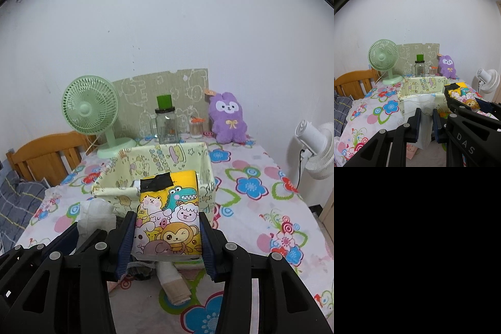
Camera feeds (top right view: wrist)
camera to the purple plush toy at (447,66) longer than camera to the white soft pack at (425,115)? Yes
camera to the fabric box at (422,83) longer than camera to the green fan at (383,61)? No
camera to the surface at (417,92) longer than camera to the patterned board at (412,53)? No
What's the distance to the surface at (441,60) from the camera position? About 0.621m.
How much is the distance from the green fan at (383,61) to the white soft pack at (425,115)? Straight line: 0.448m.
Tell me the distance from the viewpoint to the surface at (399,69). Maybe 0.710m.
